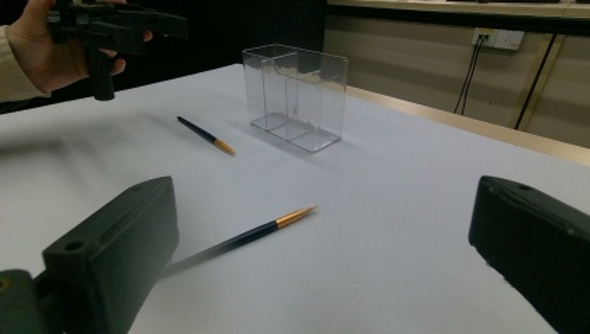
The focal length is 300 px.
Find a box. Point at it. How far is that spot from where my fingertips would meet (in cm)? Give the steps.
Where the fingertips would meet: pixel (318, 184), depth ≈ 11.2 cm
Box: pixel (295, 98), depth ≈ 33.6 cm
Forward = object depth - fingertip depth = 33.6 - 11.2 = 22.4 cm
Right of the fingertips ≈ -0.7 cm
Down from the fingertips ≈ -8.2 cm
Distance = sqrt(forward^2 + right^2 + down^2) = sqrt(22.4^2 + (-0.7)^2 + (-8.2)^2) = 23.9 cm
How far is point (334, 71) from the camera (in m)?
0.348
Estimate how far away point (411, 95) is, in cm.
156.7
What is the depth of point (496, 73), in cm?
127.0
